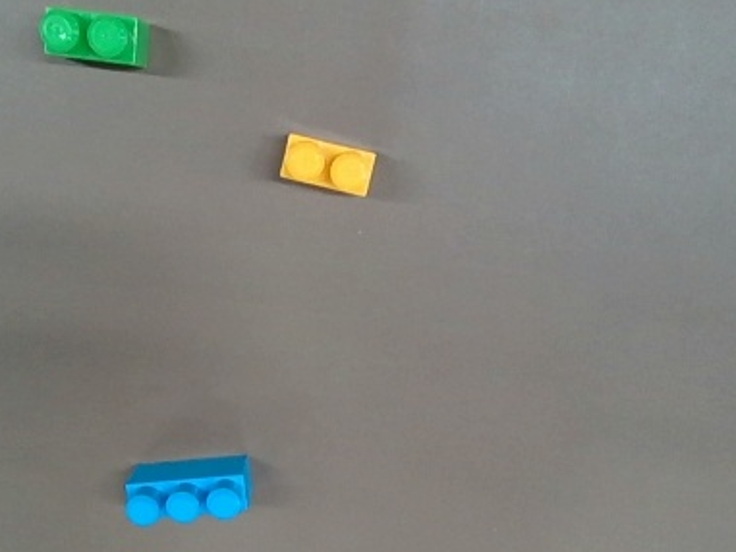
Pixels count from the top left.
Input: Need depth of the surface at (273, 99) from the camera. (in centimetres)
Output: The camera is 55.3cm from the surface at (273, 99).
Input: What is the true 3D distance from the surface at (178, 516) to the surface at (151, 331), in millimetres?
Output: They're about 148mm apart.
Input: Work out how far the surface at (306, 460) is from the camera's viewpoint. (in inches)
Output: The surface at (306, 460) sits about 24.2in away.
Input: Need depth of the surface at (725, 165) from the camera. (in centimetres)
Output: The camera is 58.5cm from the surface at (725, 165).
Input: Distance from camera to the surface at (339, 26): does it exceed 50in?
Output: no
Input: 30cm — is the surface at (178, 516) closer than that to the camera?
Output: no
